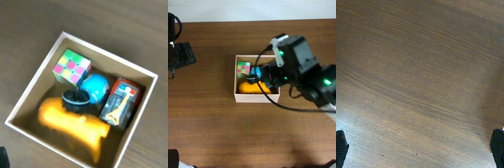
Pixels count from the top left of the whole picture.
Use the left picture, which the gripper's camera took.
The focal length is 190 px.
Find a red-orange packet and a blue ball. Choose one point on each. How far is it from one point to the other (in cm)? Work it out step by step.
Red-orange packet: at (72, 123), depth ≈ 33.9 cm
Blue ball: at (95, 87), depth ≈ 36.7 cm
Offset across the image ≈ 7.7 cm
Depth offset = 36.7 - 33.9 = 2.8 cm
Straight-line distance = sqrt(offset across the image^2 + depth offset^2) = sqrt(7.7^2 + 2.8^2) = 8.2 cm
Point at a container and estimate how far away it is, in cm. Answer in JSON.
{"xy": [109, 54], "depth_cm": 34.4}
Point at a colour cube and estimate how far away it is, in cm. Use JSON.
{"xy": [72, 66], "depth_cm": 37.6}
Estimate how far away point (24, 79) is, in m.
0.43
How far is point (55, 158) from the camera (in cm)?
38.2
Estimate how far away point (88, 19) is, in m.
0.48
